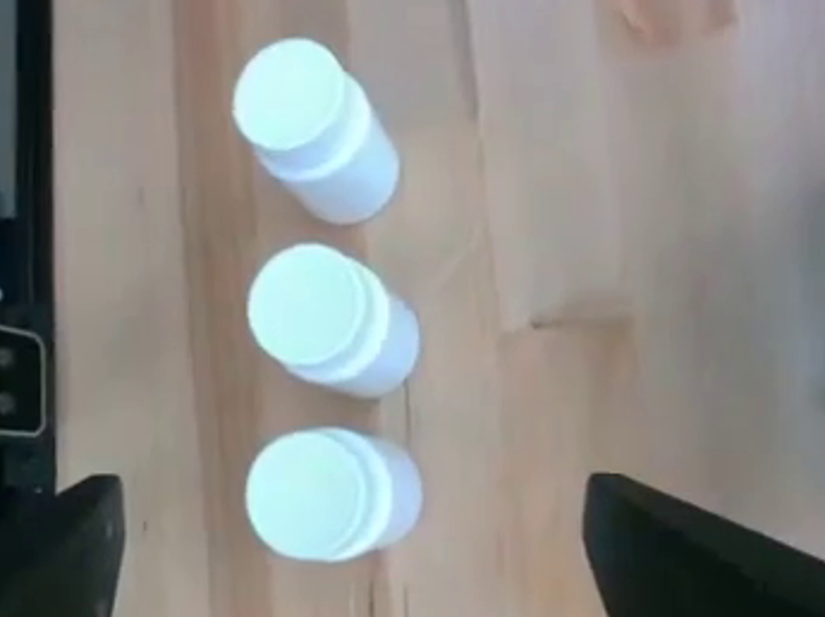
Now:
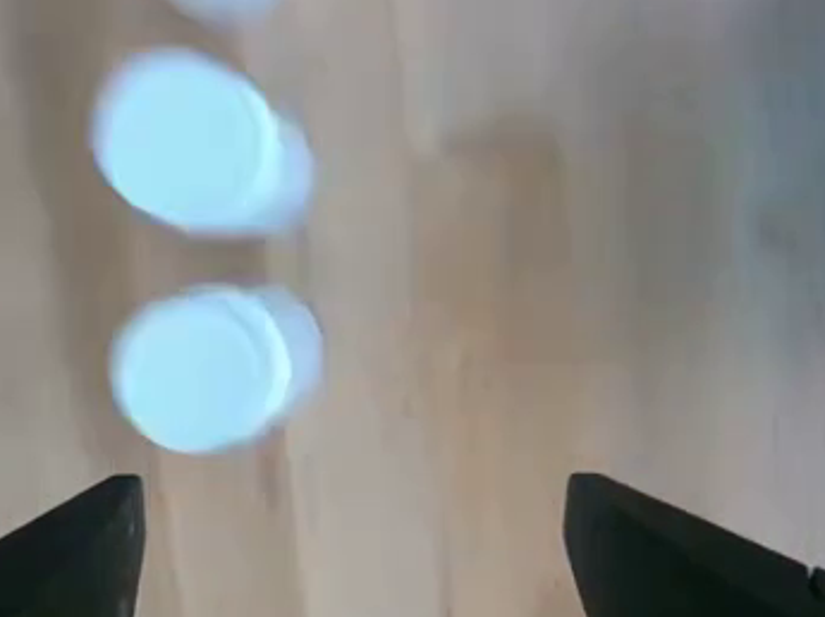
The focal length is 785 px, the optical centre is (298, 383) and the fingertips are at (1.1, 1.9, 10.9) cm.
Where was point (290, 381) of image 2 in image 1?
[392, 512]
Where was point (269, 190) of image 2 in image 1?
[381, 352]
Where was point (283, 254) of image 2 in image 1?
[393, 410]
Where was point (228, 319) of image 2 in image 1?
[339, 445]
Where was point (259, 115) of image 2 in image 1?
[374, 288]
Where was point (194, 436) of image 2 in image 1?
[308, 540]
